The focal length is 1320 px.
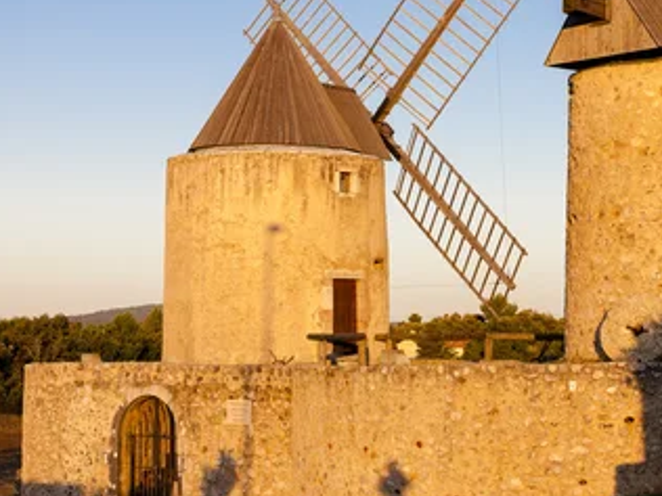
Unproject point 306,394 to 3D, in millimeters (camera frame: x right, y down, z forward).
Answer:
(-324, 2005, 18249)

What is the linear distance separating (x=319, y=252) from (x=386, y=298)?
6.21 ft

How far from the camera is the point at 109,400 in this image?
20982mm

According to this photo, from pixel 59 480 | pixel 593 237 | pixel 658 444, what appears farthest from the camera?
pixel 59 480

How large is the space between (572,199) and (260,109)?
5.89 m

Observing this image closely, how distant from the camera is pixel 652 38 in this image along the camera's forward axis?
684 inches

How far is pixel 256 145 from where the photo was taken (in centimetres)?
2147

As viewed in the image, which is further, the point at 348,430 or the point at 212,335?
the point at 212,335

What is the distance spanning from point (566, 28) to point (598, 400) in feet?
19.4

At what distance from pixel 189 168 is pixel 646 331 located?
26.7ft

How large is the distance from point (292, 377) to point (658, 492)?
5.78 m

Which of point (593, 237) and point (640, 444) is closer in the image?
point (640, 444)

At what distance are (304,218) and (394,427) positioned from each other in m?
5.46

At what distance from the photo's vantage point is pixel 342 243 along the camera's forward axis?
21.6m

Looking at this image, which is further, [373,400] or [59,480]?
[59,480]

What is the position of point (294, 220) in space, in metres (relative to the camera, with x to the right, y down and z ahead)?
(-0.58, -0.44, 21.18)

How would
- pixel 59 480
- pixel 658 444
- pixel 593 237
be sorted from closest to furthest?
pixel 658 444
pixel 593 237
pixel 59 480

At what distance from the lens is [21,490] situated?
22549mm

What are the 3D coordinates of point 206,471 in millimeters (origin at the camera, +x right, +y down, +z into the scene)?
(-1821, 3289, 19740)

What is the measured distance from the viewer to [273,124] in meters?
21.7

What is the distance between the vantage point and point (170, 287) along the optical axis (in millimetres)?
21899

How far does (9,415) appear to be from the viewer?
150 ft

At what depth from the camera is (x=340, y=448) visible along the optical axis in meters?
17.4
